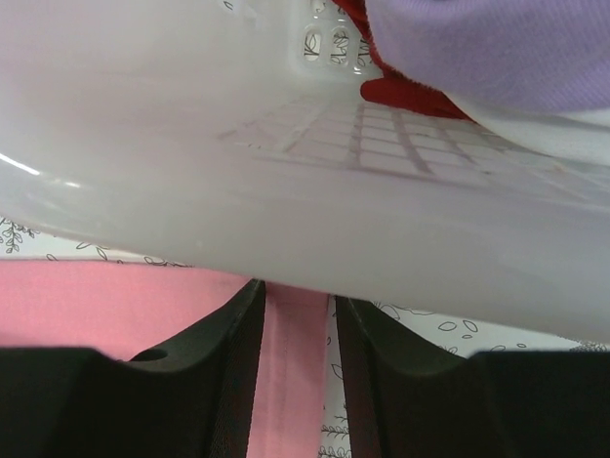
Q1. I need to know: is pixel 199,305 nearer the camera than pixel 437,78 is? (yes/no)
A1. no

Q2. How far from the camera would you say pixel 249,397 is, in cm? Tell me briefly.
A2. Estimated at 10.5 centimetres.

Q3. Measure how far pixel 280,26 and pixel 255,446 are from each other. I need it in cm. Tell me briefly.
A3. Close to 17.2 centimetres.

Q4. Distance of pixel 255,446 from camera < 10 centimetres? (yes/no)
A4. no

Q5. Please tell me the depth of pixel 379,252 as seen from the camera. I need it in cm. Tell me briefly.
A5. About 4.2 centimetres.

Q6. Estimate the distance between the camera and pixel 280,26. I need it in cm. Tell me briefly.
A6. 13.4 centimetres.

